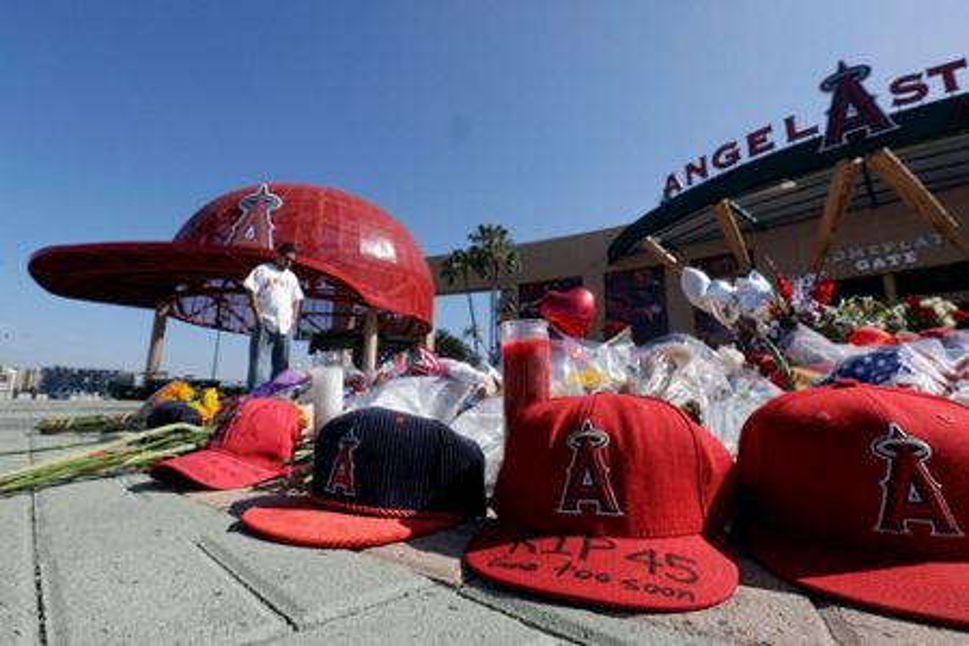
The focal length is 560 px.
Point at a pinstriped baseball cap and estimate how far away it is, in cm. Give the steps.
Pixel: (380, 483)
Endpoints: (244, 522), (483, 455)
Apparent size = sqrt((483 - 244)^2 + (522 - 455)^2) = 248 px
Physical size: about 24.8 cm
Depth = focal length * physical size / apparent size = 560 * 24.8 / 248 = 56.0 cm
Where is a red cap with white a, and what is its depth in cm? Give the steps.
Pixel: (610, 507)
Endpoints: (496, 492), (722, 522)
Apparent size = sqrt((722 - 496)^2 + (522 - 492)^2) = 228 px
Physical size: about 19.5 cm
Depth = focal length * physical size / apparent size = 560 * 19.5 / 228 = 47.9 cm
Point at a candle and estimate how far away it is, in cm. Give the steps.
Pixel: (524, 362)
Endpoints: (507, 427), (528, 319)
Apparent size = sqrt((528 - 507)^2 + (427 - 319)^2) = 110 px
Physical size: about 13.0 cm
Depth = focal length * physical size / apparent size = 560 * 13.0 / 110 = 66.2 cm
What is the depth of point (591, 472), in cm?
48.8
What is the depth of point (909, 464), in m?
0.45
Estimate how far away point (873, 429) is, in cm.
46.9
